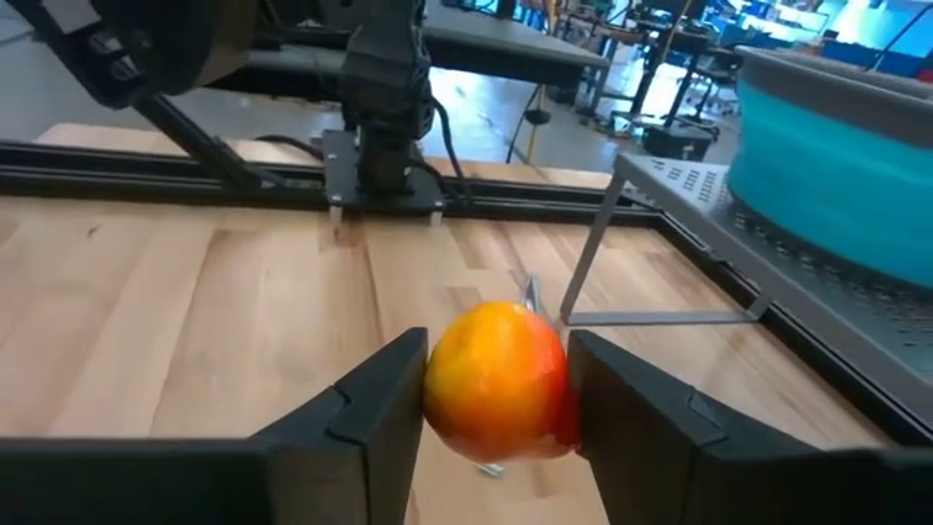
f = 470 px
How wide does the hand have to open to take the round orange fruit located at column 500, row 400?
Answer: About 27 mm.
